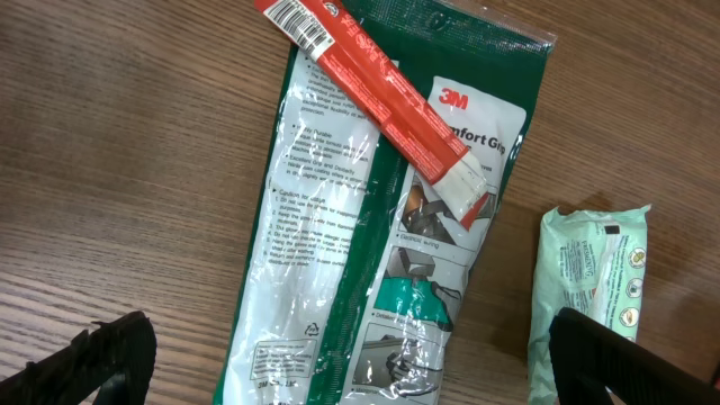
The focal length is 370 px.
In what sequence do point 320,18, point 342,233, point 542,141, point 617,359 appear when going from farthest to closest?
point 542,141 > point 342,233 > point 320,18 > point 617,359

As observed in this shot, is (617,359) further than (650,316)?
No

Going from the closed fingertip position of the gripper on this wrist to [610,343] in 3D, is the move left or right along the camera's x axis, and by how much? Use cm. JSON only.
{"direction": "right", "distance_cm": 5.1}

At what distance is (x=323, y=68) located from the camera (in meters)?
0.174

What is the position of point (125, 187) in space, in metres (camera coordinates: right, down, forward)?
(-0.120, -0.008, 0.184)

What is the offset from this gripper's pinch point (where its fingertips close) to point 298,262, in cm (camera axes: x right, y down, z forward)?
(-3.2, -0.2, 9.7)

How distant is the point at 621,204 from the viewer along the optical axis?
239 mm

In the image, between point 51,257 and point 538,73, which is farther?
point 538,73

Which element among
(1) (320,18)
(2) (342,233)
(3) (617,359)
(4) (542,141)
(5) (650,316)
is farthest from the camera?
(5) (650,316)

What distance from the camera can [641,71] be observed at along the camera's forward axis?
228 millimetres

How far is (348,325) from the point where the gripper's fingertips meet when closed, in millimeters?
117

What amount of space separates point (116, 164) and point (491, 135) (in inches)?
7.71

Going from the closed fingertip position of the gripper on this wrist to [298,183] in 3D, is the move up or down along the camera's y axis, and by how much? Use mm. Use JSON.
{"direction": "up", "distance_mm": 43}

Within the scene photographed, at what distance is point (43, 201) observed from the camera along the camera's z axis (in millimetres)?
179

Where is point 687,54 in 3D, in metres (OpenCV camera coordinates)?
(0.210, -0.095, 0.233)

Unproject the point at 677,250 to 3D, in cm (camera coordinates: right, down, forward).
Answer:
(22.1, 3.3, 25.2)

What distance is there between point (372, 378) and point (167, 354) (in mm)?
147

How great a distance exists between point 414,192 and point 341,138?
4.9cm

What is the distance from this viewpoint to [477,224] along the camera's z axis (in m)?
0.202

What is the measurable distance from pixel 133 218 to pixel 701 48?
0.357 metres

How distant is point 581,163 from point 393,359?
168mm

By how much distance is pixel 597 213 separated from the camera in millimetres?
215

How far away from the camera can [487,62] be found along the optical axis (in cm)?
20.1

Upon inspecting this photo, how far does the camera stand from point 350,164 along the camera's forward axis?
0.190m

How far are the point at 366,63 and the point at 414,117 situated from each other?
3.5 cm

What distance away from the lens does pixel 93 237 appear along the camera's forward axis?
185mm

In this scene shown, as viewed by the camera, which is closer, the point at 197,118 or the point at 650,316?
the point at 197,118
